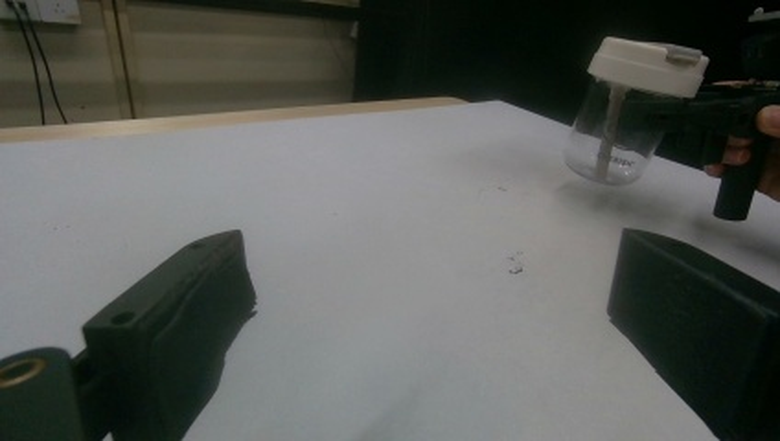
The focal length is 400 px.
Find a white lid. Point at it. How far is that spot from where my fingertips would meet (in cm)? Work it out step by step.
Where the fingertips would meet: pixel (424, 247), depth: about 11.4 cm
White lid: pixel (659, 68), depth: about 29.9 cm
Ahead = object depth - fingertip depth = 29.9 - 11.4 = 18.5 cm
Right of the fingertips: about 19.4 cm
Down from the fingertips: about -12.2 cm
Distance = sqrt(ahead^2 + right^2 + down^2) = sqrt(18.5^2 + 19.4^2 + (-12.2)^2) = 29.5 cm
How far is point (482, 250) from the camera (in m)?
0.28
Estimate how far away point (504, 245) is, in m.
0.29
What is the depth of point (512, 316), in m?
0.22
